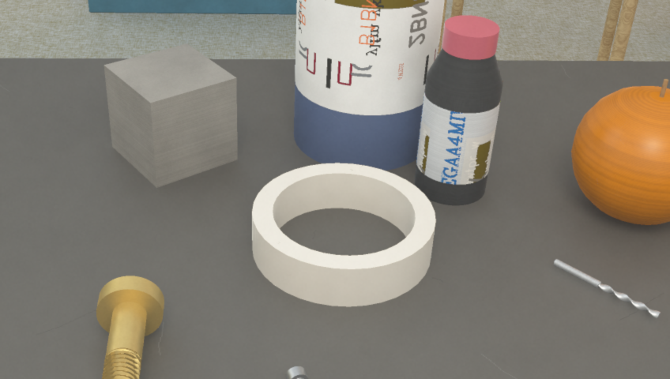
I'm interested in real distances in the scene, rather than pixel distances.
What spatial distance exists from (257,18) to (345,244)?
2.10 m

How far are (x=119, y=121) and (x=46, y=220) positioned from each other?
0.262 feet

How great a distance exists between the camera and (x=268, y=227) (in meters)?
0.47

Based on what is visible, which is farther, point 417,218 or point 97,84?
point 97,84

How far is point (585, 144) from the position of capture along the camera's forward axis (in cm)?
50.6

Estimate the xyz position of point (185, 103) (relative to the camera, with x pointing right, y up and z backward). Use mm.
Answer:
(-86, 49, -519)

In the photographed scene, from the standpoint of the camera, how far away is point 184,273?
470 mm

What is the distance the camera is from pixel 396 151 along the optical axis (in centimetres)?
55.8

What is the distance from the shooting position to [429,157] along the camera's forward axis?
0.53 meters

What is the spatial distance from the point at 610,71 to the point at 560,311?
0.30 metres

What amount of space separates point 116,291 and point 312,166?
0.15 metres

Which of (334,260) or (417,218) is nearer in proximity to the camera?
(334,260)

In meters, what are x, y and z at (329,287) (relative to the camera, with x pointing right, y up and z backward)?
(-0.003, -0.049, -0.448)

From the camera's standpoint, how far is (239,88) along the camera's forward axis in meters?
0.64

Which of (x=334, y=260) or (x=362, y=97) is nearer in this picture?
(x=334, y=260)

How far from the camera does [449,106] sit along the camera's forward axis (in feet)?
1.64

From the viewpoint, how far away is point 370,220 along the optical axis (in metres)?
0.52

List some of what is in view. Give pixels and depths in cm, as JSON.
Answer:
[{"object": "bottle", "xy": [460, 113], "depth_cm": 50.0}]
